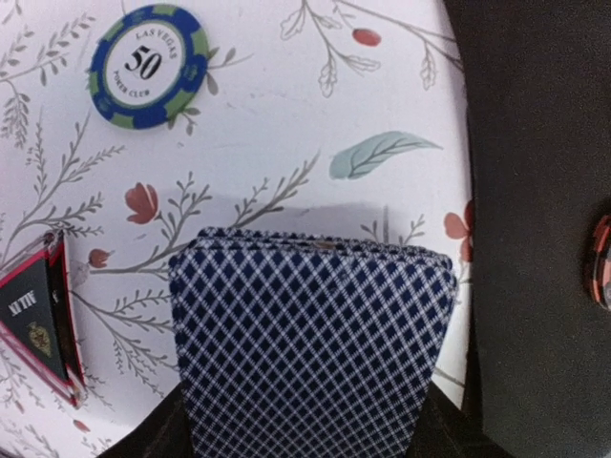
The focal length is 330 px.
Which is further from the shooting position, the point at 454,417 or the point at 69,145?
the point at 69,145

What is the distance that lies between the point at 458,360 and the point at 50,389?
16.3cm

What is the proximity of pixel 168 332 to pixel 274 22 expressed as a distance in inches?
3.84

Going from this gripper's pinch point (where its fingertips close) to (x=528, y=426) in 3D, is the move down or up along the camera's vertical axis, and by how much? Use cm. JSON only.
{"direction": "down", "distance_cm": 2.6}

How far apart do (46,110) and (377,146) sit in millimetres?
109

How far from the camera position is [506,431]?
8.8 centimetres

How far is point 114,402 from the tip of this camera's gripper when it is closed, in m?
0.074

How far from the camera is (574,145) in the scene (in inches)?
3.18

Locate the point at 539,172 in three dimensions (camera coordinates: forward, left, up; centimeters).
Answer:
(8.3, -7.4, 1.6)

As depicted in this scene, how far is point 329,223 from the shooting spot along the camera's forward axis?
0.287 feet

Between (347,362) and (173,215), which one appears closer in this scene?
(347,362)

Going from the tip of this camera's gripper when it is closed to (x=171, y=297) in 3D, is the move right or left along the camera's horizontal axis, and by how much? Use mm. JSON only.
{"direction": "left", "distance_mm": 26}

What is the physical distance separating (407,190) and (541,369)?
85mm

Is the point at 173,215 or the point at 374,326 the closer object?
the point at 374,326

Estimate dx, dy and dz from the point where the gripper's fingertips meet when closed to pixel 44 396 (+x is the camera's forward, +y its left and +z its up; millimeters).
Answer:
(5, 115, -25)

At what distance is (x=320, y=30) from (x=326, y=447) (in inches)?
4.37

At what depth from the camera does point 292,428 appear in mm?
67

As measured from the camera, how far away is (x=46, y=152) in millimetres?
85

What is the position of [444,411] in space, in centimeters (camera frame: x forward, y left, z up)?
(6.5, -3.5, -4.6)

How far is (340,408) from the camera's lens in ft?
0.218

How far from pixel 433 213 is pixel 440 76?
40 mm

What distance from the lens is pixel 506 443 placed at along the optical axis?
3.46 inches

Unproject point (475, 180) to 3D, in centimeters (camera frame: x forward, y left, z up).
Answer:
(8.3, -4.9, 1.2)

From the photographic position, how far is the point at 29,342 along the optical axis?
0.287 ft

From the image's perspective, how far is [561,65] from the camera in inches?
3.03
